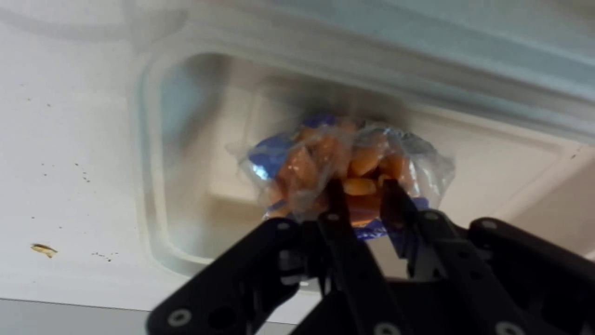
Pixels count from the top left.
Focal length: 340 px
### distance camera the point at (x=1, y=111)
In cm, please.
16.8

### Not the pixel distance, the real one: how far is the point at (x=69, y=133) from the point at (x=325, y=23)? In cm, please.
14.4

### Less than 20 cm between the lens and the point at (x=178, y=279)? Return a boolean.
false

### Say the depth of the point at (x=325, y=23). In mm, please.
127

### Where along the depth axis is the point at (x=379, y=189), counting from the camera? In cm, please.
16.6

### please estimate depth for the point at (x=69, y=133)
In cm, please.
17.8

